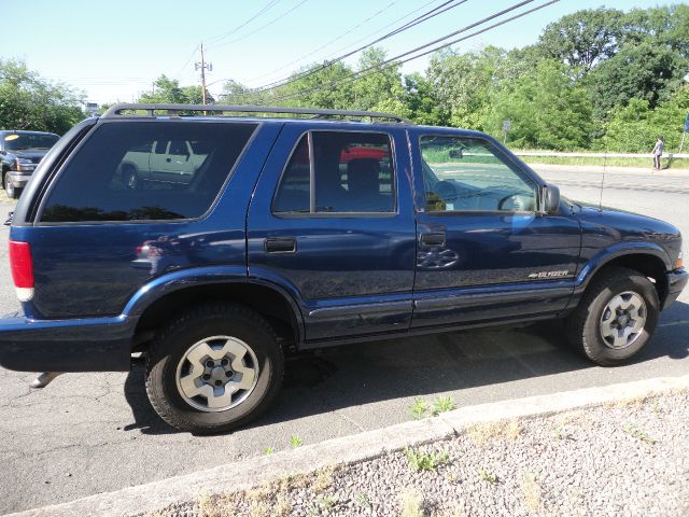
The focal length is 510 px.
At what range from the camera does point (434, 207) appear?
3.34m

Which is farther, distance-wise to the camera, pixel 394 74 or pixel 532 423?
pixel 394 74

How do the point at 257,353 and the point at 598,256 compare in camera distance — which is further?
the point at 598,256

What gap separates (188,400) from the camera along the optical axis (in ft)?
9.81

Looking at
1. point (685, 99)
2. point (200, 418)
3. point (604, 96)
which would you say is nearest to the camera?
point (200, 418)

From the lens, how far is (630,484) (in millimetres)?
2447

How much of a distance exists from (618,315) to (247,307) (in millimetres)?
2885

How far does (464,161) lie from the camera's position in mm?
3705

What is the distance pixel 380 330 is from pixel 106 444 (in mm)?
1790

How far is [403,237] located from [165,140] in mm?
1536

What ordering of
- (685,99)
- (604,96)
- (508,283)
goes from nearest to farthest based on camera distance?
1. (508,283)
2. (685,99)
3. (604,96)

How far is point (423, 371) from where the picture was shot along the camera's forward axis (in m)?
3.96

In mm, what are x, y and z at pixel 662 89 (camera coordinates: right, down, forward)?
(31676, -16776, 50781)

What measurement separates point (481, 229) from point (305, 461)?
6.13ft

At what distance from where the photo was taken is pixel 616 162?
2925cm

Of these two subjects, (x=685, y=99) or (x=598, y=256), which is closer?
(x=598, y=256)

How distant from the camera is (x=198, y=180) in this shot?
2.96m

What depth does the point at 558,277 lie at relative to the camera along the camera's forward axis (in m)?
3.72

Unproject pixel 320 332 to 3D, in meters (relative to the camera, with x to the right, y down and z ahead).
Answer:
(-0.15, 0.46, 3.20)

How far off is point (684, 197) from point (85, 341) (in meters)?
16.0

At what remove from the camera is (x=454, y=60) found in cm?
6366

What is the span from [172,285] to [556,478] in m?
2.19

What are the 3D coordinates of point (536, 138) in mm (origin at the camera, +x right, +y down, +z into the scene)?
(16508, -10312, 43812)
